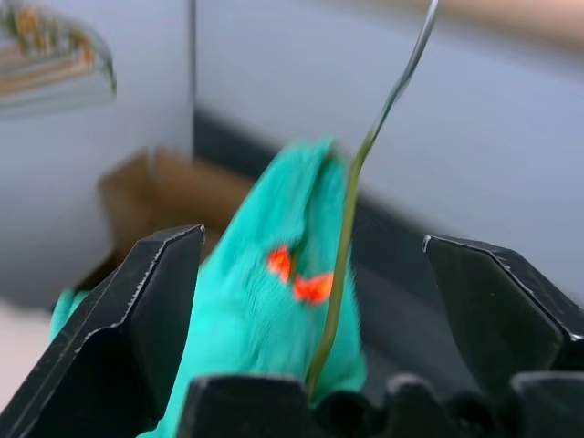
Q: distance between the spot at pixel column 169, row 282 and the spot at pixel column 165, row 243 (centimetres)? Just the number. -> 0.9
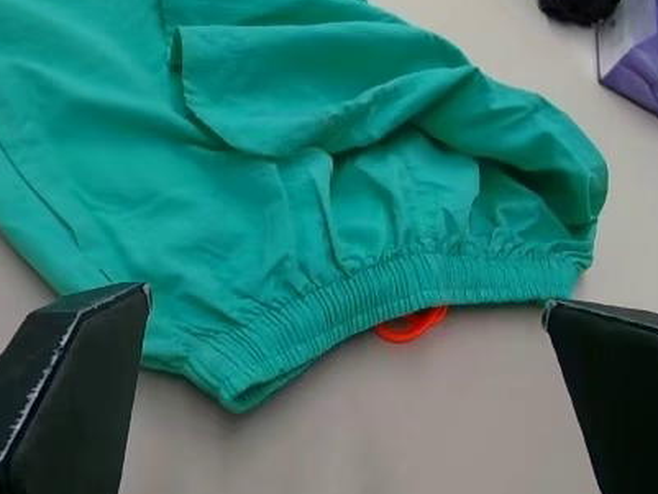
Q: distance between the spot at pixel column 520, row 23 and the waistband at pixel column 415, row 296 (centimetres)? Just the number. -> 34.8
